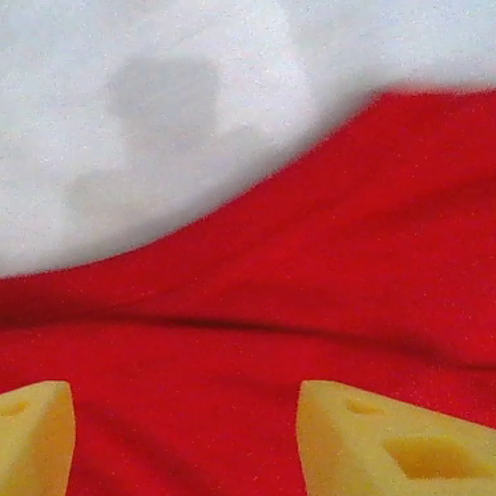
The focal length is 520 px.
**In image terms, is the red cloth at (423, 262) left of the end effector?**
nope

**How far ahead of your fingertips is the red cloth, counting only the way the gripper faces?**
6.7 cm

